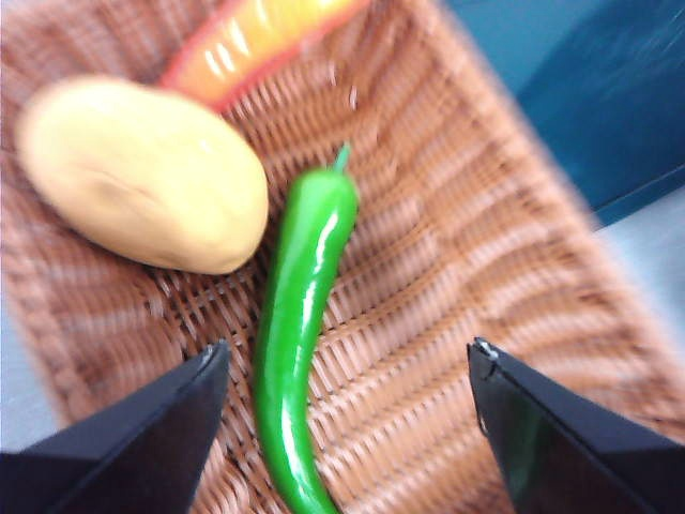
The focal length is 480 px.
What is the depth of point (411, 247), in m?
0.248
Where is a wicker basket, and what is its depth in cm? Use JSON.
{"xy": [450, 269], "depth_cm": 24.7}
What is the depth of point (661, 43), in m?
0.306
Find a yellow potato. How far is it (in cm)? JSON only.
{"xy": [140, 177], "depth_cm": 17.9}
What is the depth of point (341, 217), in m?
0.218
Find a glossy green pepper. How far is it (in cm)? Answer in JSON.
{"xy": [301, 322], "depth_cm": 20.8}
